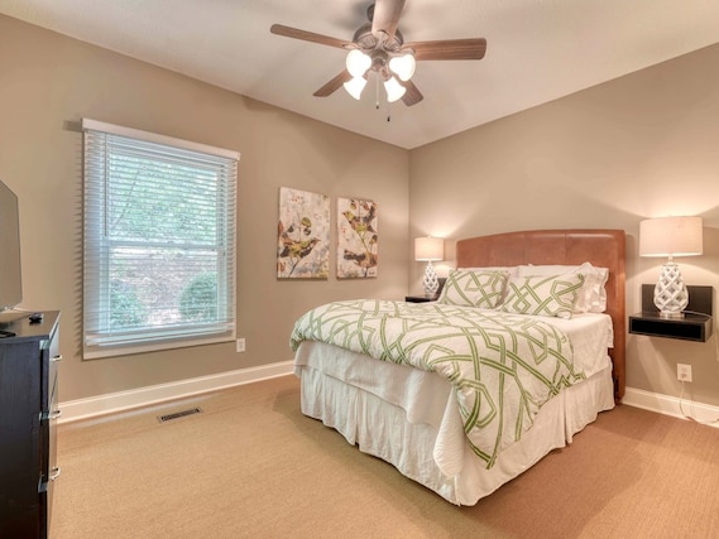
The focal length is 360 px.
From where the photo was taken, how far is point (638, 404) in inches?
110

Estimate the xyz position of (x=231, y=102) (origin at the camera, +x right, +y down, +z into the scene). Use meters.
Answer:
(-1.17, -1.54, 3.35)

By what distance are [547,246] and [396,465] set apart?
94.7 inches

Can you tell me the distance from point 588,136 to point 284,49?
2.66 m

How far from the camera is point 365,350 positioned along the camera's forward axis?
1979mm

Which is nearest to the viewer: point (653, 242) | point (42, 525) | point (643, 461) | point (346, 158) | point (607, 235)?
point (42, 525)

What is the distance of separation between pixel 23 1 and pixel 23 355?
2.49m

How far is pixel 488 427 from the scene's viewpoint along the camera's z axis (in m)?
1.46

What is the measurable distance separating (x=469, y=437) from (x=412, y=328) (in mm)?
591

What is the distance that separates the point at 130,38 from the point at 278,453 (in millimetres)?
3030

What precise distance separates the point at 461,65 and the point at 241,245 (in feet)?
8.02

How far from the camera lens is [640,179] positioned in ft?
9.24

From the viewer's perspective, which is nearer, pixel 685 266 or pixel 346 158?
pixel 685 266

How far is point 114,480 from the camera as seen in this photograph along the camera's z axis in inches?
74.4

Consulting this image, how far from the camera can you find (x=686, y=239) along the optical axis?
7.62 feet

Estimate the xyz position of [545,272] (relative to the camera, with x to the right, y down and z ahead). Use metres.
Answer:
(1.58, 0.02, 2.98)

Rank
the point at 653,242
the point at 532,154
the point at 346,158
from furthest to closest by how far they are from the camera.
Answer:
1. the point at 346,158
2. the point at 532,154
3. the point at 653,242

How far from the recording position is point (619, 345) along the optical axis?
111 inches

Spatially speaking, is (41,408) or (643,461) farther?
(643,461)

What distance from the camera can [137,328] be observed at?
2879mm

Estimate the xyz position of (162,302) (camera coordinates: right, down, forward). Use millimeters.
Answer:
(-1601, 268, 2993)

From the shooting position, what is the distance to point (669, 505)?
160cm

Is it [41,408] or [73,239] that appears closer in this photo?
[41,408]
